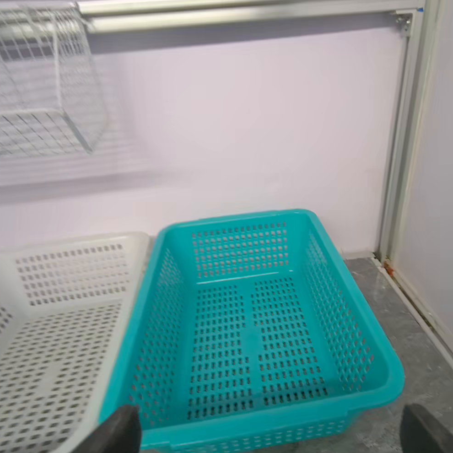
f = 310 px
What forward advance puts the fingertips level with the teal basket at (272, 412)? (in centimetres) A rough figure will do. Number only.
Answer:
10
